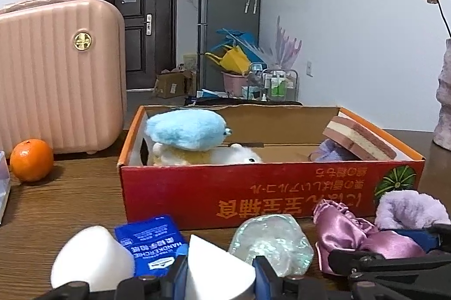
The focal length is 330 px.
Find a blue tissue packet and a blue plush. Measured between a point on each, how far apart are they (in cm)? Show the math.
Blue tissue packet: pixel (153, 241), depth ≈ 25.4 cm
Blue plush: pixel (191, 129), depth ≈ 31.3 cm
Offset in the image plane ≈ 10.2 cm
Depth offset = 31.3 − 25.4 = 5.9 cm
Straight-line distance = √(offset in the image plane² + depth offset²) = √(10.2² + 5.9²) = 11.8 cm
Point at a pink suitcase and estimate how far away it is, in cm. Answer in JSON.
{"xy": [39, 69], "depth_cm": 38.5}
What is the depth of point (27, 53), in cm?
37.0
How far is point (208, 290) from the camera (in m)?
0.134
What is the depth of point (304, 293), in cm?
9.5
